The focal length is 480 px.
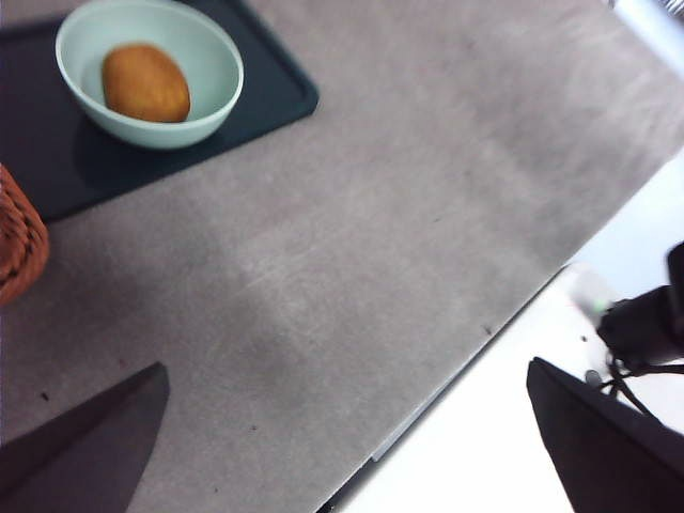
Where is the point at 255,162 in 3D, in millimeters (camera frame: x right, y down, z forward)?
(-77, -77, 398)

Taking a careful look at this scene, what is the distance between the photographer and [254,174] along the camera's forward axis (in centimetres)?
39.3

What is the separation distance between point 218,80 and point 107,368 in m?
0.226

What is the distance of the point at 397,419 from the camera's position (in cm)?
34.7

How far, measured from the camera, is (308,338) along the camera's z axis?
34.8 cm

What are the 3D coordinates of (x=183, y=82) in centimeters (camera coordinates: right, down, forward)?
(-12.3, -12.8, 35.8)

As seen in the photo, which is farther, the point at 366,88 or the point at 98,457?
the point at 366,88

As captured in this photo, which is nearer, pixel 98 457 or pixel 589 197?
pixel 98 457

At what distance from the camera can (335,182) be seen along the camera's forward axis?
1.368 feet

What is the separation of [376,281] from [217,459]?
172 millimetres

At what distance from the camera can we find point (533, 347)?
41.8cm

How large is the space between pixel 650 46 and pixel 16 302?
867 mm

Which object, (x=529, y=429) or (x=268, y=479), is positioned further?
(x=529, y=429)

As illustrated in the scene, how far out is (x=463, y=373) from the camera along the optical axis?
1.263 ft

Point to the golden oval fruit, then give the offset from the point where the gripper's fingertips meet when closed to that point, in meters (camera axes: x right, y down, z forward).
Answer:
(146,81), offset (-0.142, -0.152, 0.216)

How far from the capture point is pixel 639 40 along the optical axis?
0.736m

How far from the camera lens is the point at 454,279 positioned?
1.374ft

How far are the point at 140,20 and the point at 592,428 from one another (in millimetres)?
402
